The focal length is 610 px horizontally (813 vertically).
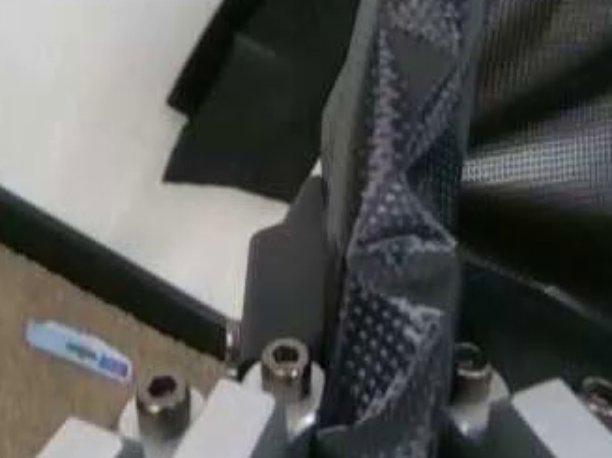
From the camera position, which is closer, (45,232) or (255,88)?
(255,88)

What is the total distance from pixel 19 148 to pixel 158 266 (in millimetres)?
160

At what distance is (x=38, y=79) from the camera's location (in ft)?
1.567

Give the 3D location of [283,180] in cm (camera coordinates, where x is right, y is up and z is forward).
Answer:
(-1.9, 3.0, 50.2)

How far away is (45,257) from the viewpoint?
0.581 m

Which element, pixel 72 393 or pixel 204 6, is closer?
pixel 204 6

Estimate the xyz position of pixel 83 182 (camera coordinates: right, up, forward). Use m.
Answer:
(-0.202, 0.032, 0.542)

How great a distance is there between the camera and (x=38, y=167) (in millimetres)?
530

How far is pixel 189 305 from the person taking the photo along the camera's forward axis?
0.648 meters

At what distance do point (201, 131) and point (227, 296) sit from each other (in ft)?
0.784

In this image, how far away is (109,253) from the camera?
1.949 feet

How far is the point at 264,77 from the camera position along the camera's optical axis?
1.371 feet

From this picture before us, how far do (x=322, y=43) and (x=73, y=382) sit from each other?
0.343 meters

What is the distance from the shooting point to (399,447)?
89 mm

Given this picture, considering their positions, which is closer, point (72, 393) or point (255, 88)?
point (255, 88)

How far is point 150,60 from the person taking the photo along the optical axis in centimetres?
47.2

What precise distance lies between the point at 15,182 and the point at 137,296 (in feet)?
0.488

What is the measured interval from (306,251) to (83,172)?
46.6cm

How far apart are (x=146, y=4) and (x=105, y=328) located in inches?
10.79

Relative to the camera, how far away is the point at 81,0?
439mm

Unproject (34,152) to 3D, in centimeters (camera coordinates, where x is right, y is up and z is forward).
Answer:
(-23.8, 5.0, 52.0)
